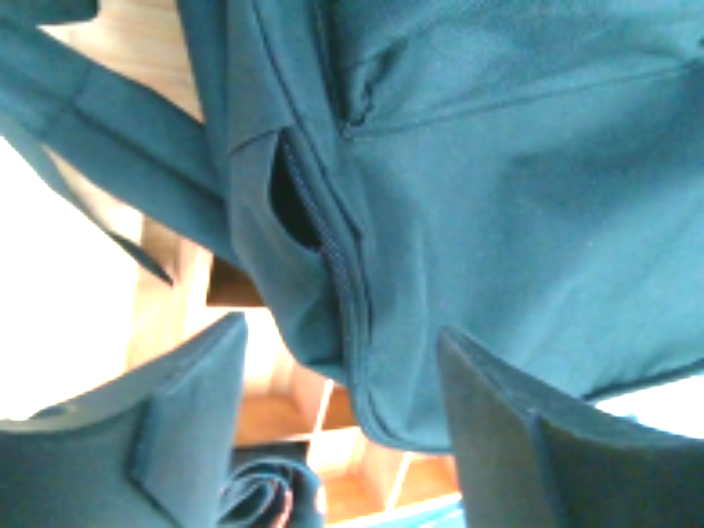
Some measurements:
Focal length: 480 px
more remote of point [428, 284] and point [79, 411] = Point [428, 284].
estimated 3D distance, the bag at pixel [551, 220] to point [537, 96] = 0.056 m.
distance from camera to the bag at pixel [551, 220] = 0.223 m.
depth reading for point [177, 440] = 0.083 m.
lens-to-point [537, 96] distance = 0.212 m.
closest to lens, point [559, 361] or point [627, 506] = Point [627, 506].
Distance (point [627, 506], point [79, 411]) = 0.074 m.
